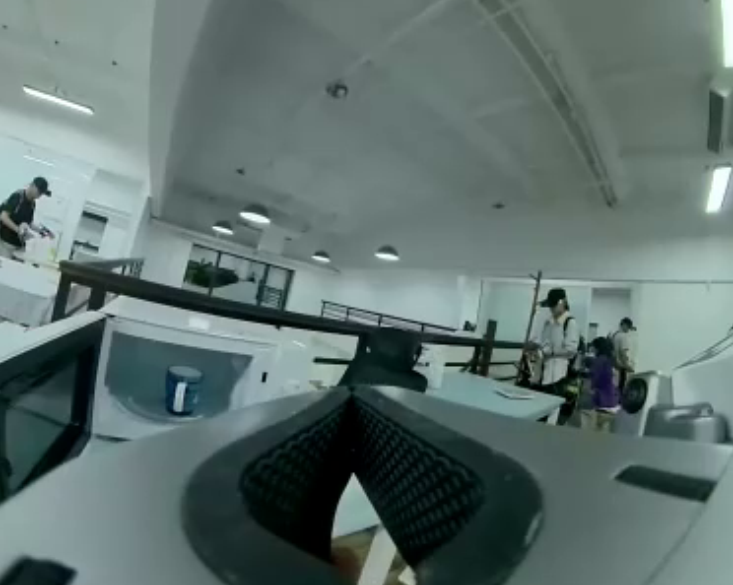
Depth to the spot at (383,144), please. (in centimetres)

377.1

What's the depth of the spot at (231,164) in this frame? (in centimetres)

445.6

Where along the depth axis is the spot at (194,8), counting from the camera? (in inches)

30.7

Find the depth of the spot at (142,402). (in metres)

0.525

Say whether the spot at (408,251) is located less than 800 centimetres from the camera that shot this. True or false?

True.

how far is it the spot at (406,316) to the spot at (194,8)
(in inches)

234.9

